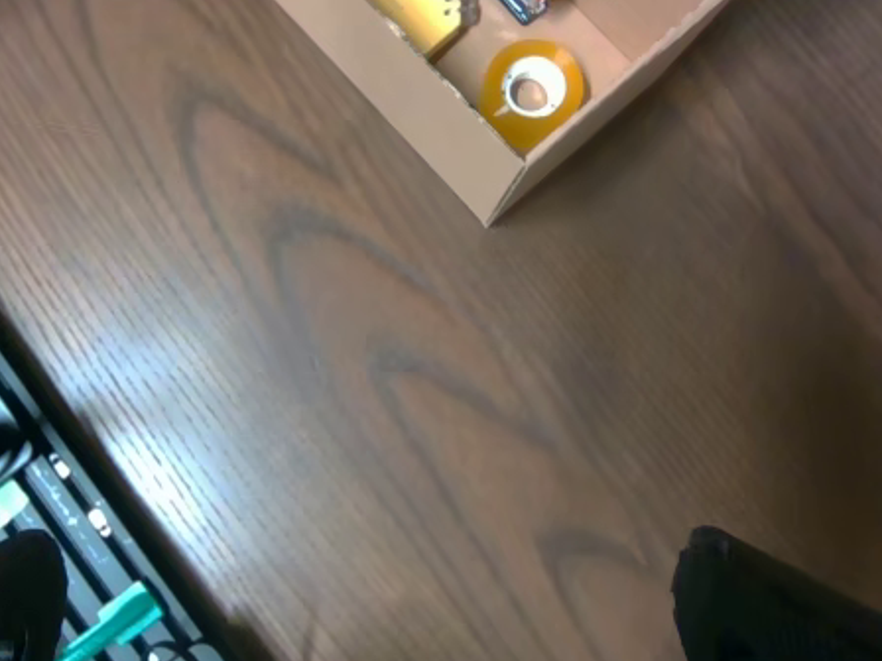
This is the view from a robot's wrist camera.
| the tape roll near (534, 79) relative to gripper (inches; count right and up and forward as positive) | (3.8, 2.3, 12.4) |
| move to the box near (627, 32) in tool frame (inches; count right and up and forward as positive) | (6.0, 3.3, 13.4) |
